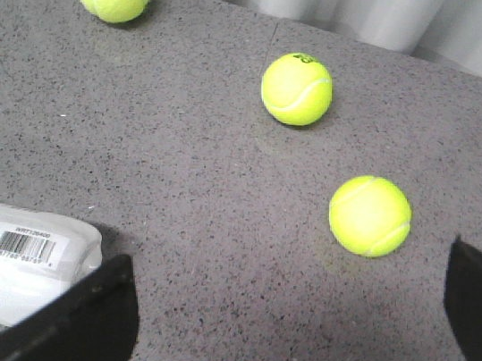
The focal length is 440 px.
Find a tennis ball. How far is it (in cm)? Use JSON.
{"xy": [370, 211], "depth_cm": 34.1}
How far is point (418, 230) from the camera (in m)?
0.41
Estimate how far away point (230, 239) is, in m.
0.37
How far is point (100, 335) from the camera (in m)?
0.09
